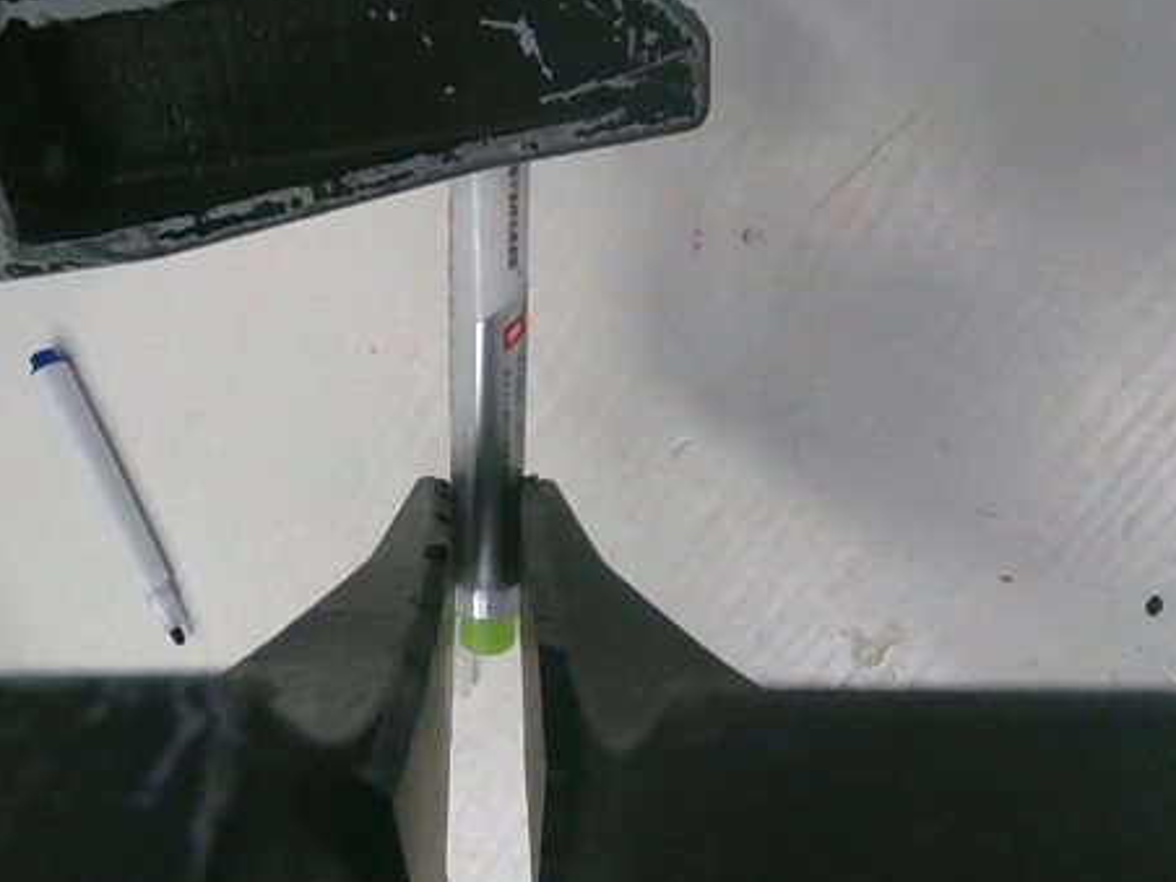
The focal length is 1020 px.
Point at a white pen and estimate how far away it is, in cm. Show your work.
Position in the image: (55, 373)
Edges: (42, 350), (186, 632)
Apparent span = √((186 − 42)² + (632 − 350)²) = 317 px
Actual span ≈ 8.6 cm
Distance from the camera = focal length × actual span ÷ apparent span = 1020 × 8.6 ÷ 317 = 27.7 cm
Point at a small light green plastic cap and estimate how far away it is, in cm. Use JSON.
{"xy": [487, 636], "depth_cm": 14.7}
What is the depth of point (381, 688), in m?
0.07
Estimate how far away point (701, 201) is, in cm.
19.3
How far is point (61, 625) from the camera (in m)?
0.30
